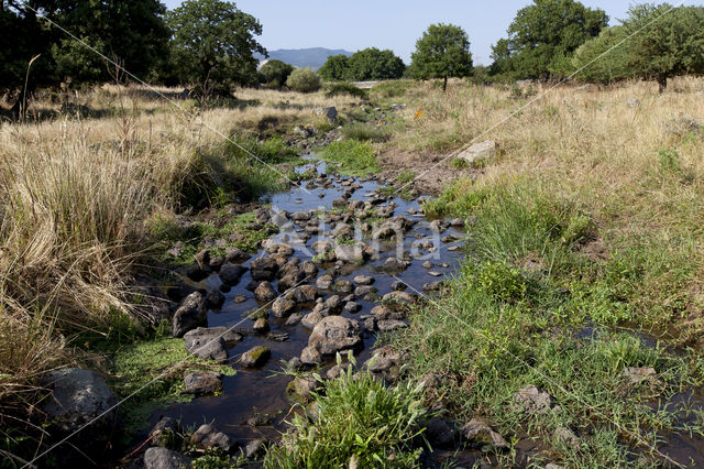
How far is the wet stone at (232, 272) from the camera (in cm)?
558.6
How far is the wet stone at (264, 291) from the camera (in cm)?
504.3
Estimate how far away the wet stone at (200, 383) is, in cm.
350.0
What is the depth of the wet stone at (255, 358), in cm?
384.3
